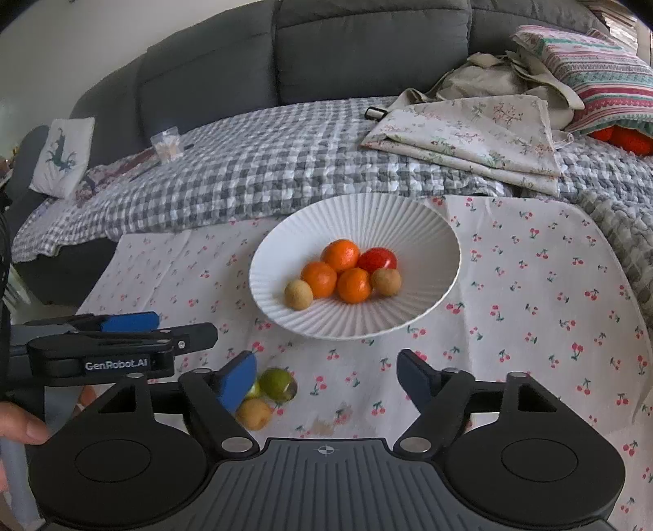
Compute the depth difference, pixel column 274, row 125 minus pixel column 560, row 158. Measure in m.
0.305
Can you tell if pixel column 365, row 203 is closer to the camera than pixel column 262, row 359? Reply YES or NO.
NO
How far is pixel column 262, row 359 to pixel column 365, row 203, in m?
0.221
